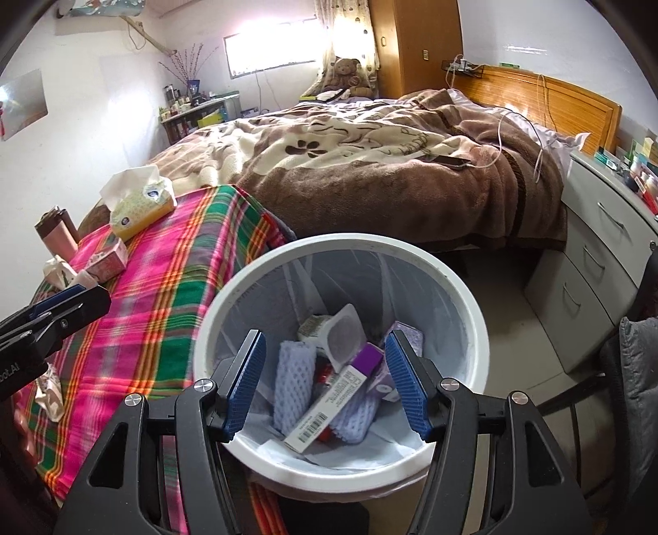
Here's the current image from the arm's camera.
- Which one's further back, the white trash bin located at (464,305) or the plaid-covered table located at (156,296)? Return JSON.
- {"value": "plaid-covered table"}
- Could you estimate how far the spot located at (343,333) is from the camera in cm? Round it. Return JSON.
- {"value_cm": 28}
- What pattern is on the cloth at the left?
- A colourful plaid
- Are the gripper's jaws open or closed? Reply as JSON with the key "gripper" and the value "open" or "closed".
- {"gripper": "open"}
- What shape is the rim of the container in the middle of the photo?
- Its rim is round.
